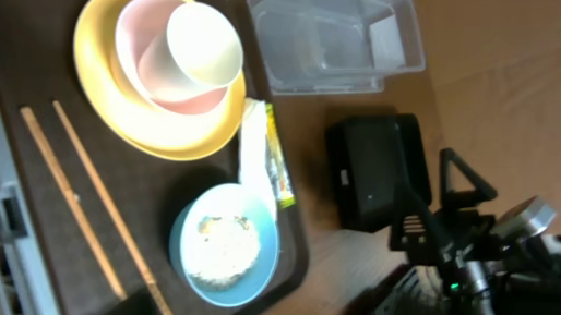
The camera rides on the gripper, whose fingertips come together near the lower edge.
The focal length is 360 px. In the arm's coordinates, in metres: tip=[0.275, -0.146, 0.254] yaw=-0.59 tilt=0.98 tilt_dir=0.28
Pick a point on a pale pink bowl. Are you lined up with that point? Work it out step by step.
Pale pink bowl: at (141, 25)
Going straight down, the gripper lands at: (44, 272)
Error right in the picture ≈ 0.037 m
Error up in the picture ≈ 0.218 m
Picture right, in the arm's axes = (cos(yaw), sin(yaw)) = (cos(-0.59), sin(-0.59)) = (0.831, -0.556)
Picture up, in the arm's axes = (-sin(yaw), cos(yaw)) = (0.556, 0.831)
Move = error right * picture right + error up * picture up = 0.037 * (0.831, -0.556) + 0.218 * (0.556, 0.831) = (0.152, 0.161) m
Target = tip + move = (0.275, -0.146) + (0.152, 0.161) = (0.427, 0.015) m
Distance to move = sqrt(0.152^2 + 0.161^2) = 0.221 m
Lined up (within 0.02 m)? 0.221 >= 0.02, so no
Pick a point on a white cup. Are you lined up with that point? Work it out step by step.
White cup: at (203, 41)
Going straight down, the gripper lands at: (44, 272)
Error right in the picture ≈ 0.074 m
Error up in the picture ≈ 0.197 m
Picture right, in the arm's axes = (cos(yaw), sin(yaw)) = (cos(-0.59), sin(-0.59)) = (0.831, -0.556)
Picture up, in the arm's axes = (-sin(yaw), cos(yaw)) = (0.556, 0.831)
Move = error right * picture right + error up * picture up = 0.074 * (0.831, -0.556) + 0.197 * (0.556, 0.831) = (0.171, 0.123) m
Target = tip + move = (0.275, -0.146) + (0.171, 0.123) = (0.446, -0.023) m
Distance to move = sqrt(0.171^2 + 0.123^2) = 0.211 m
Lined up (within 0.02 m)? 0.211 >= 0.02, so no
